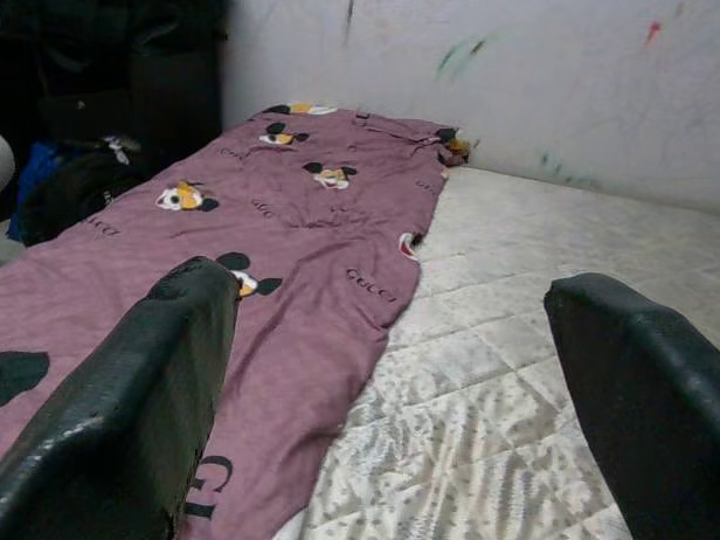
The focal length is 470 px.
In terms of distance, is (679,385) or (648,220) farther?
(648,220)

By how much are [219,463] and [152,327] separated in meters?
0.446

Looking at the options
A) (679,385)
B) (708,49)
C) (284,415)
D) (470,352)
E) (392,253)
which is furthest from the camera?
(708,49)

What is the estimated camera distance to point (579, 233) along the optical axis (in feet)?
3.300

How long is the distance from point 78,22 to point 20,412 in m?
0.890

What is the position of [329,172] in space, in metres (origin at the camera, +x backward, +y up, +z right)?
(-1.093, 0.224, -0.073)

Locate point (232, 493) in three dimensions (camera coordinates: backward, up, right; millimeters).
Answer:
(-432, -203, -116)

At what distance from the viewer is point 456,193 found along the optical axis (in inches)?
44.40

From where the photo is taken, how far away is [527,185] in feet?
3.996

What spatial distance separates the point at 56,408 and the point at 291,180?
3.329ft

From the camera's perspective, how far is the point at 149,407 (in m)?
0.060

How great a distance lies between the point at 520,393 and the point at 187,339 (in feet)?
1.960

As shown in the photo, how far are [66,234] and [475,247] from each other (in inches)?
28.94

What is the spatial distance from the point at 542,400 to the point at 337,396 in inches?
10.24

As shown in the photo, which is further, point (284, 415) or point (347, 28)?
point (347, 28)

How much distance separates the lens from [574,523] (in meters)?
0.464

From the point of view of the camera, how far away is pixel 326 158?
1.148 metres

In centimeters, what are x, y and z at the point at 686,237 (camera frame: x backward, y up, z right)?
(-103.2, 6.9, 70.5)

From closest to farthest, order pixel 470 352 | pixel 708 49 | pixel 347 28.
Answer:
pixel 470 352
pixel 708 49
pixel 347 28

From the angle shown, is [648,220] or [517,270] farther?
[648,220]

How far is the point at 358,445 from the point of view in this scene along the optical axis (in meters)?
0.519

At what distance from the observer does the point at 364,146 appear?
3.983 feet

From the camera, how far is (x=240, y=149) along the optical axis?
3.796ft
